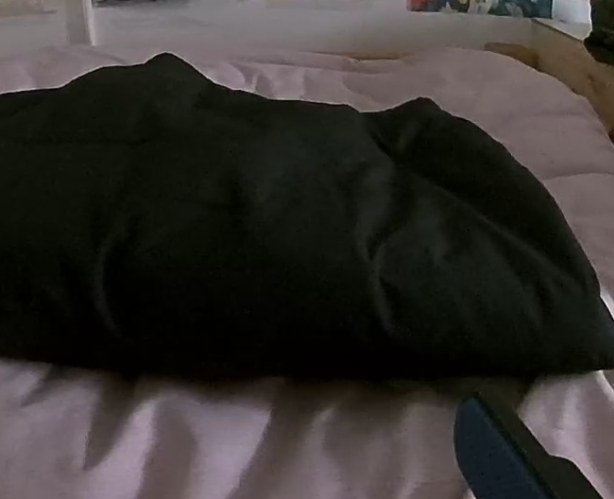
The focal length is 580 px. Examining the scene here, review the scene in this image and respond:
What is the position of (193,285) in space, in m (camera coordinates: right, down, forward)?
(-0.045, 0.015, 0.226)

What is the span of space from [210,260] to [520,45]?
0.879 meters

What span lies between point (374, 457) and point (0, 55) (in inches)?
40.04

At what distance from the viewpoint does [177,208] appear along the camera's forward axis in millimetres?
237

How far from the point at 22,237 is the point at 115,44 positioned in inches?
31.92

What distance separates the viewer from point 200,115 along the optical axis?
29.6 cm

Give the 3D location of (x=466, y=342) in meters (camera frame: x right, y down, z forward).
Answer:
(0.064, 0.037, 0.227)

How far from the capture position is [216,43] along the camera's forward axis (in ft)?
3.052

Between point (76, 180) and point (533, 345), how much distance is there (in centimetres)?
20.9

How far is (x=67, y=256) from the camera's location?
8.88 inches

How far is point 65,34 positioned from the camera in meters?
0.917

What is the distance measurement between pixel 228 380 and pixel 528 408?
0.136 metres

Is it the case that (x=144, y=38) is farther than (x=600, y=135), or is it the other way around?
(x=144, y=38)

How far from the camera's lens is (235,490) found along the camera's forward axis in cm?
22.0

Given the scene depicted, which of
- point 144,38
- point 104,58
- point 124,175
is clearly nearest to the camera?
point 124,175

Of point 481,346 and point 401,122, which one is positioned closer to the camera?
point 481,346

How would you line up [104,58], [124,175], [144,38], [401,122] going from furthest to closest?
1. [144,38]
2. [104,58]
3. [401,122]
4. [124,175]

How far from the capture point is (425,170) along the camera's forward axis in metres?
0.326

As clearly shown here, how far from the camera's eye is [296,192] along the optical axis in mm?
254

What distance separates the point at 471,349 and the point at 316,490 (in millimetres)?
83

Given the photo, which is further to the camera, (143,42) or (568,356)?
(143,42)

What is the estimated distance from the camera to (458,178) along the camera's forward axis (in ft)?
1.022

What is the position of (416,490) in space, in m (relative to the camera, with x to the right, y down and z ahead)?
(0.046, 0.095, 0.216)
